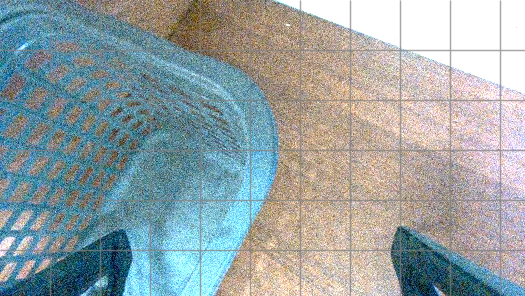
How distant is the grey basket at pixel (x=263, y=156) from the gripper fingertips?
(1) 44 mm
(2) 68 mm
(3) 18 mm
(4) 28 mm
2
